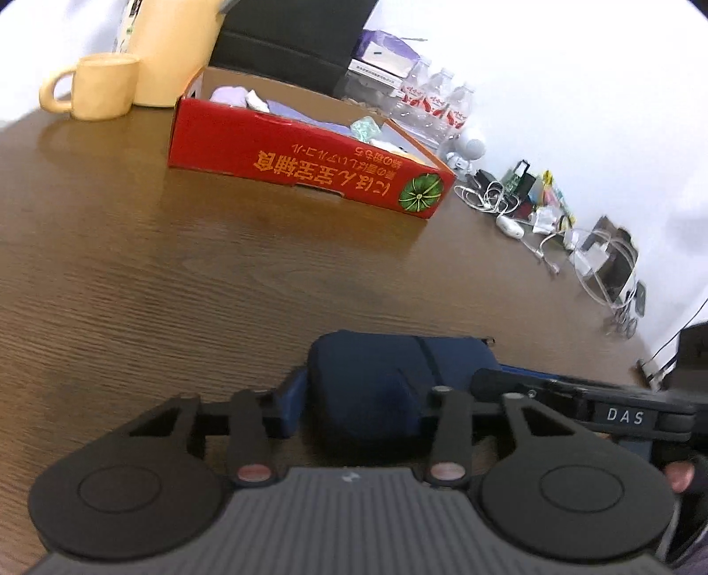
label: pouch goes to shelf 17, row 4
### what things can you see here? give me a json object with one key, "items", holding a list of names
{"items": ["wooden table", "navy pouch", "red cardboard box", "cloths", "yellow mug", "yellow pitcher", "plastic bottles", "white cables", "black gripper"]}

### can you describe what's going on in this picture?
a black gripper is reaching over a brown wooden table with a dark navy pouch-like item right by its jaws. further back there's a red box with some cloths in it, a yellow mug and pitcher, and some plastic bottles. a messy bunch of cables and small items sits off to the right.

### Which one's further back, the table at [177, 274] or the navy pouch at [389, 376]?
That would be the table.

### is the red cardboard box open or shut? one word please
open

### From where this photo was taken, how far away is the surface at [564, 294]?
It's roughly 19.1 inches from the lens.

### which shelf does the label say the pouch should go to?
shelf 17

